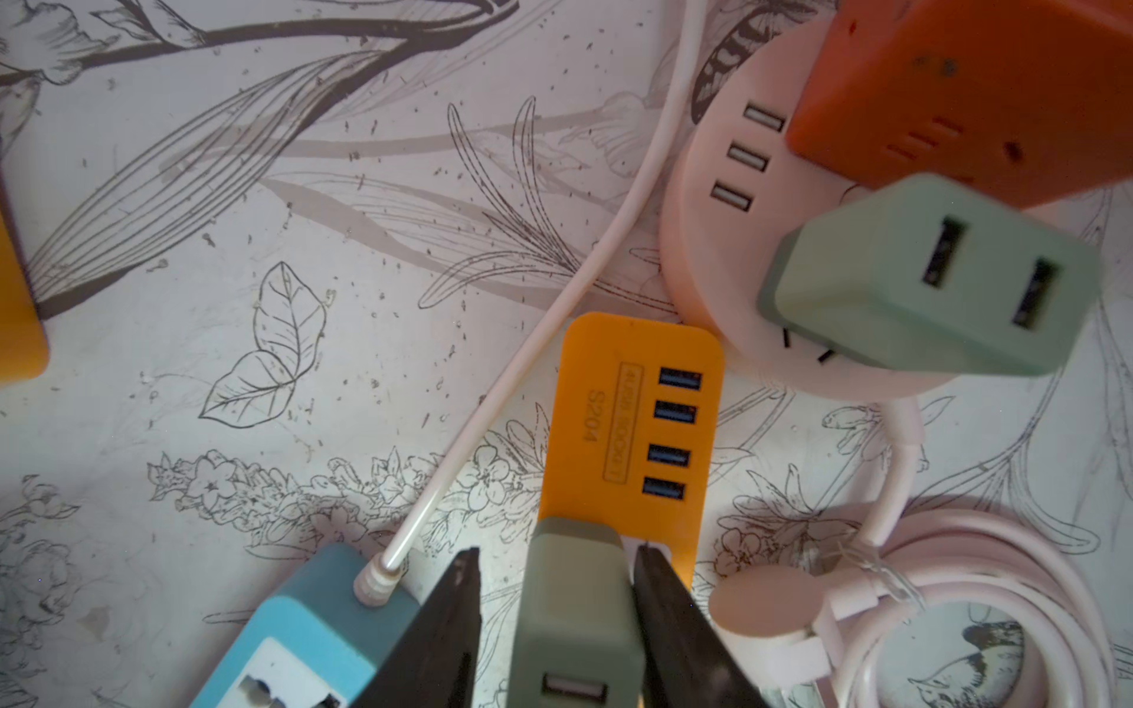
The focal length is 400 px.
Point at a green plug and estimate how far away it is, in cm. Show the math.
Position in the image: (576, 612)
Endpoints: (518, 611), (639, 625)
Span in the image = √((639 − 518)² + (625 − 611)²) = 122 px
Real span ≈ 2.4 cm
Depth = focal length × real span ÷ span in the image = 400 × 2.4 ÷ 122 = 7.9 cm
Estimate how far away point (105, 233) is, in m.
0.157
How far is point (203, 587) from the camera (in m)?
0.158
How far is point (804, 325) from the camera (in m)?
0.105
